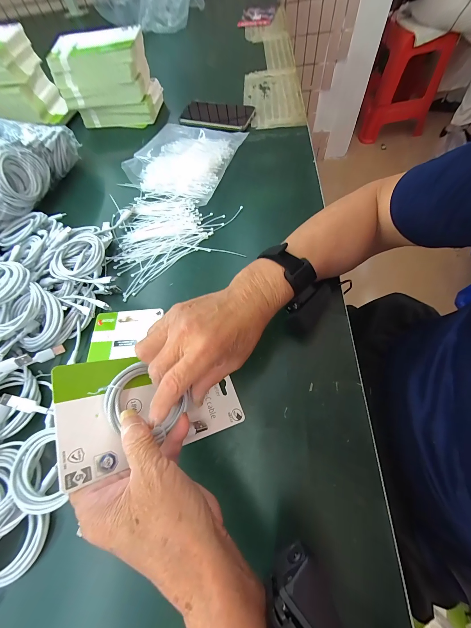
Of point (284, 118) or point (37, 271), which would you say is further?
point (284, 118)

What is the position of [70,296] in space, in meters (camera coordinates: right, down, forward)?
(-0.233, -0.025, 0.348)

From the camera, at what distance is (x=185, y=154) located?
1.529ft

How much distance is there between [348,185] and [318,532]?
76.52 inches

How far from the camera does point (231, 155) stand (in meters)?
0.466

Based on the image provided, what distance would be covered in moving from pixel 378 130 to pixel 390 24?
0.415 metres

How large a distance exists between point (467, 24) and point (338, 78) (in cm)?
55.0

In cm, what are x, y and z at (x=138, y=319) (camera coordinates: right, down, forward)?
(-13.8, 0.8, 35.0)

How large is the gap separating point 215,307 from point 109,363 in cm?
11.9

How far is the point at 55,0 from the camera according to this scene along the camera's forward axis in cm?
80.8

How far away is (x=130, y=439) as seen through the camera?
0.198 metres

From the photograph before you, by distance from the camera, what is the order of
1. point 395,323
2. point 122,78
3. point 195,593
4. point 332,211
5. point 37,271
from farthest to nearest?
point 122,78 → point 395,323 → point 37,271 → point 332,211 → point 195,593

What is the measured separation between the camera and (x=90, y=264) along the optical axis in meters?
0.354

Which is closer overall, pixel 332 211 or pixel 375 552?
pixel 375 552

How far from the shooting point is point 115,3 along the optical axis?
642 mm

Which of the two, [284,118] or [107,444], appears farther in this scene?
[284,118]

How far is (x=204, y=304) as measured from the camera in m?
0.244

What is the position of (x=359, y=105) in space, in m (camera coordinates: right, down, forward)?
(0.663, -1.112, 1.308)

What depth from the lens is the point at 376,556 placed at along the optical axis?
9.28 inches

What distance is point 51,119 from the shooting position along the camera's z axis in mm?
539

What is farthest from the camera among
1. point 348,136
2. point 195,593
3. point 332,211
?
point 348,136

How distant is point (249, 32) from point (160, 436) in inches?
37.70

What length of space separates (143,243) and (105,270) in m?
0.075
